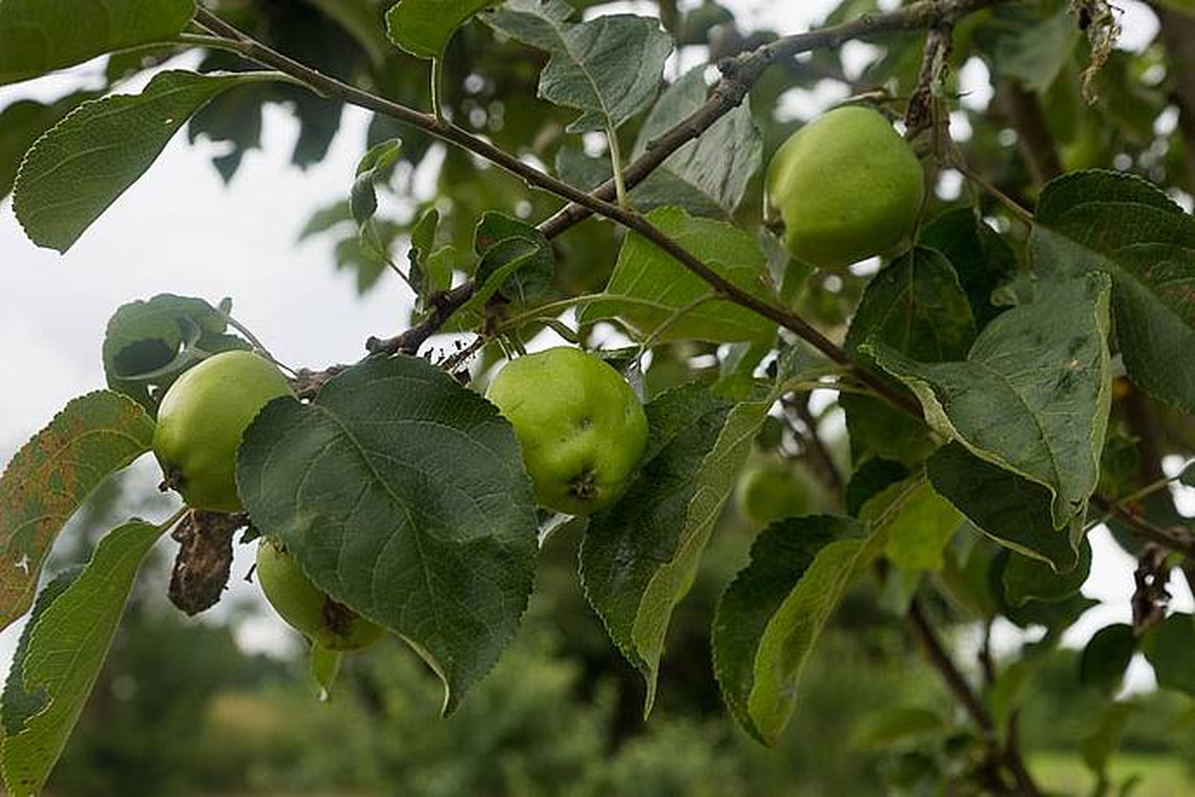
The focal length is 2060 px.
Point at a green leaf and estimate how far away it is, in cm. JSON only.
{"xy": [400, 510], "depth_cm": 68.8}
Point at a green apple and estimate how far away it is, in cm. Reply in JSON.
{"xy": [572, 427], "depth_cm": 72.1}
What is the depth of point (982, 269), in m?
0.86
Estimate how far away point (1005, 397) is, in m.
0.72
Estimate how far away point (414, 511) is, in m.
0.69
